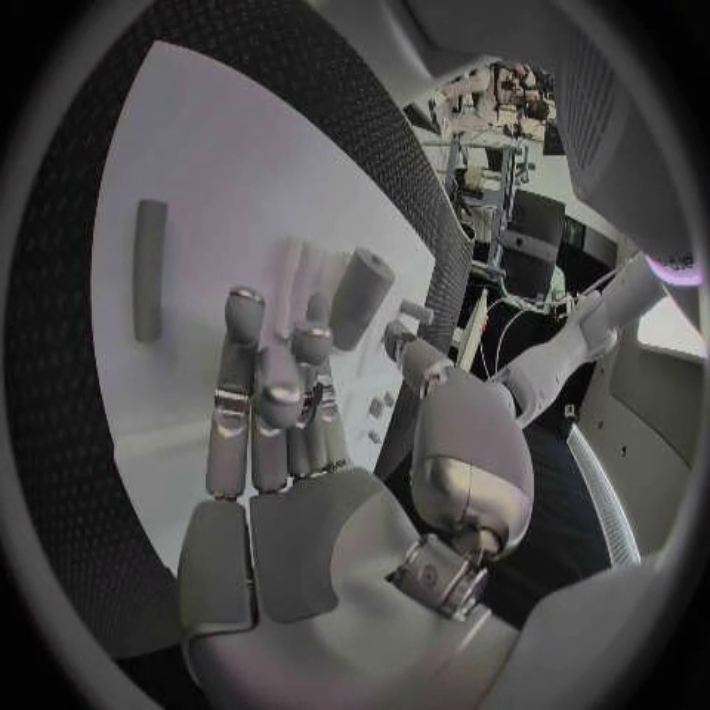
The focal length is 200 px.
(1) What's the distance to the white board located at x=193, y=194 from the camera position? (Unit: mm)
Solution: Around 69 millimetres.
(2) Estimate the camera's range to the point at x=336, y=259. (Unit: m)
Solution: Around 0.155 metres.
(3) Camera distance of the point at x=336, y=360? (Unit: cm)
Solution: Around 19.6 centimetres.
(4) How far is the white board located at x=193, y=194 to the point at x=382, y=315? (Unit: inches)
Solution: Around 7.8 inches.
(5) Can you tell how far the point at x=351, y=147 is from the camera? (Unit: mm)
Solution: Around 129 millimetres.
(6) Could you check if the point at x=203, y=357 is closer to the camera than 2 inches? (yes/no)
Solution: No.
